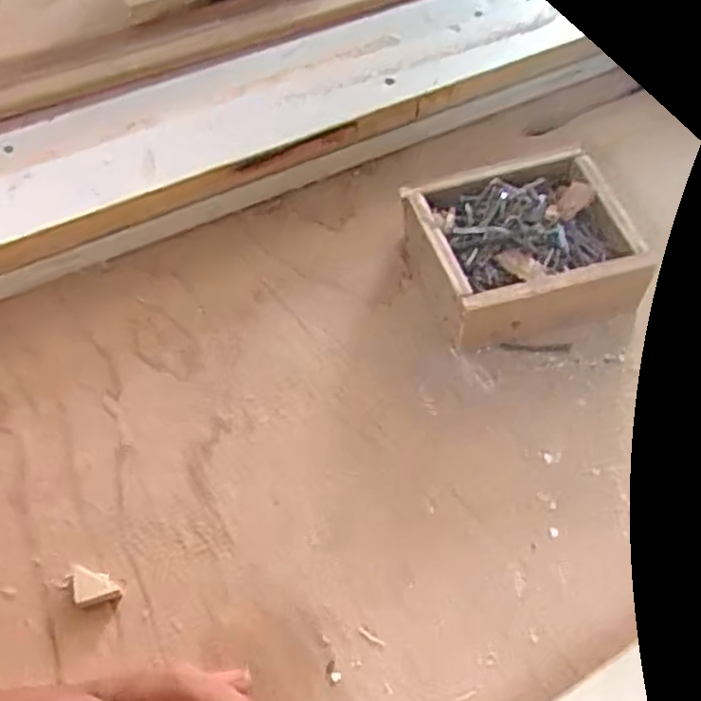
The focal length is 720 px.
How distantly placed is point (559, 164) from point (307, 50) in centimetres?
19.9

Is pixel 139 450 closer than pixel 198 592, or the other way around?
pixel 198 592

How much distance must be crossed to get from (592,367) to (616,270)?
0.05 m

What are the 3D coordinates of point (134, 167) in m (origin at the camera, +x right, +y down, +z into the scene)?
(-0.121, -0.103, 0.406)

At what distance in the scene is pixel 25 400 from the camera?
1.201 ft

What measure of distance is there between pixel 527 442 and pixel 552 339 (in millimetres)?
63

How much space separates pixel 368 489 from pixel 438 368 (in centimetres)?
7.3

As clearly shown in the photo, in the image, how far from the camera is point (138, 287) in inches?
16.10

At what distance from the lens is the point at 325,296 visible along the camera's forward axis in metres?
0.40

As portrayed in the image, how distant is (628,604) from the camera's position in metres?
0.31

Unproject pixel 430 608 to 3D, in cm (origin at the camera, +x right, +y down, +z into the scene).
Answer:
(3.4, 11.0, 30.8)

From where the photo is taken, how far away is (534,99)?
0.49 metres

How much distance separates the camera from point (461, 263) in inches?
14.72

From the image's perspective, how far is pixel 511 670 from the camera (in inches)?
11.56

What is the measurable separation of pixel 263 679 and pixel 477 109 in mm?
361

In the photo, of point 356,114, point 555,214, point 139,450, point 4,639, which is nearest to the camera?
point 4,639

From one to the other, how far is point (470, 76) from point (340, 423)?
9.57 inches

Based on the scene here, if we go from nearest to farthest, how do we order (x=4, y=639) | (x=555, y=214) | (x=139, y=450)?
(x=4, y=639), (x=139, y=450), (x=555, y=214)

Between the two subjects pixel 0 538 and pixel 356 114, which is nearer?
pixel 0 538

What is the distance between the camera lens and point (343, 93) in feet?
1.46

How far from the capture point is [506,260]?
36.9 cm

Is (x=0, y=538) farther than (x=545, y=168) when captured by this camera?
No

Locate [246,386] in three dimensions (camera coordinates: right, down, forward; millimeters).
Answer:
(-53, 19, 370)
